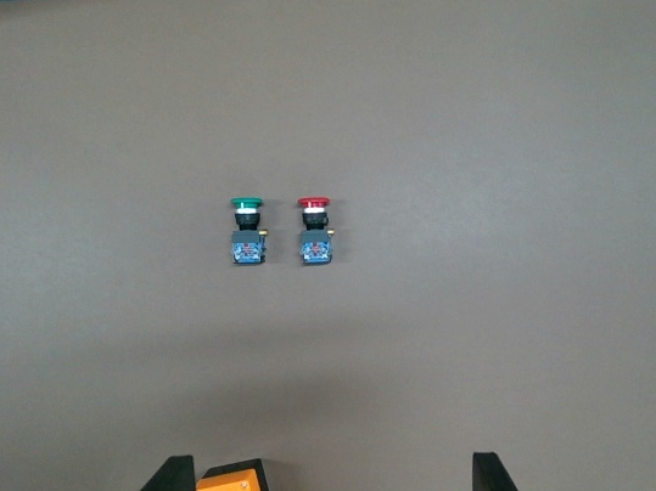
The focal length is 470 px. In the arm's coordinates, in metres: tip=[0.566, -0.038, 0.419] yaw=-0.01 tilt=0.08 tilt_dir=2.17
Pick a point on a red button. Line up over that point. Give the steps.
Red button: at (315, 229)
Where the gripper would land: (370, 322)
Offset right in the image ≈ -0.062 m
Offset up in the image ≈ 0.115 m
Image right, in the arm's axes = (cos(yaw), sin(yaw)) = (cos(-0.01), sin(-0.01)) = (1.000, -0.010)
Image up, in the arm's axes = (-sin(yaw), cos(yaw)) = (0.010, 1.000)
Move = offset right · image right + offset up · image up = -0.062 · (1.000, -0.010) + 0.115 · (0.010, 1.000) = (-0.061, 0.116) m
Goal = tip + move = (0.566, -0.038) + (-0.061, 0.116) = (0.505, 0.078) m
Length of the move = √((-0.061)² + 0.116²) = 0.131 m
Lined up before moving (within 0.02 m)? 0.131 ≥ 0.02, so no
